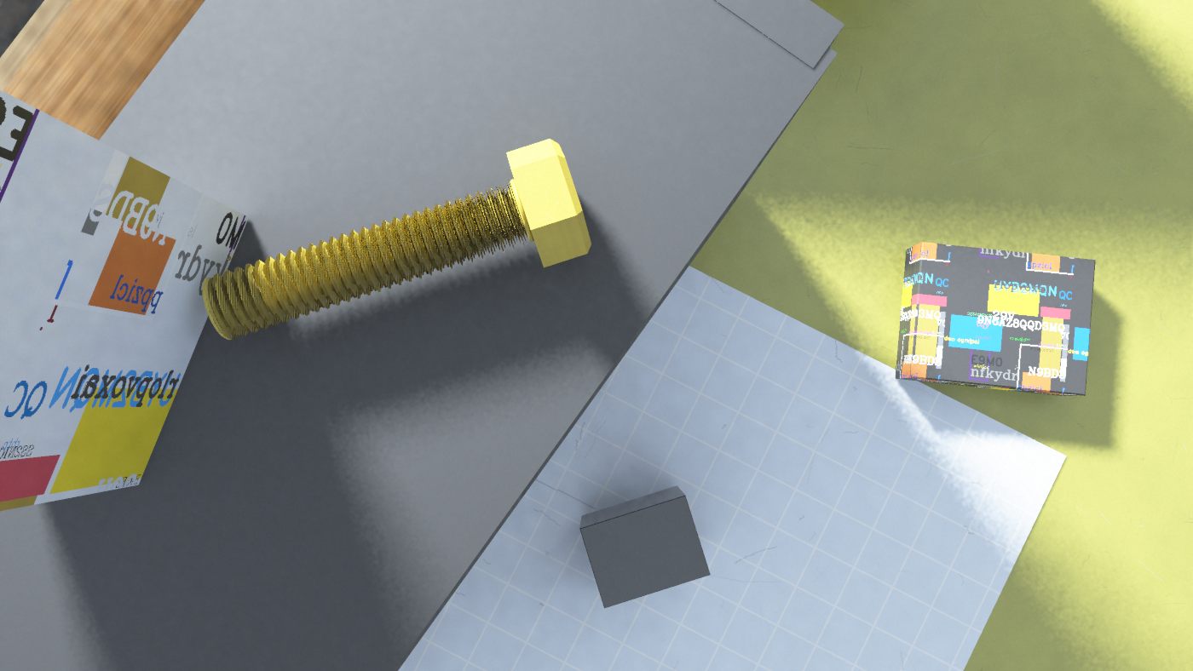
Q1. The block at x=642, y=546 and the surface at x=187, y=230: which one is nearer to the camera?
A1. surface at x=187, y=230

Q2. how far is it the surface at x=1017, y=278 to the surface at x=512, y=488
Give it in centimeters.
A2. 33

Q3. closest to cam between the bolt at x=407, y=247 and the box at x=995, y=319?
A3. bolt

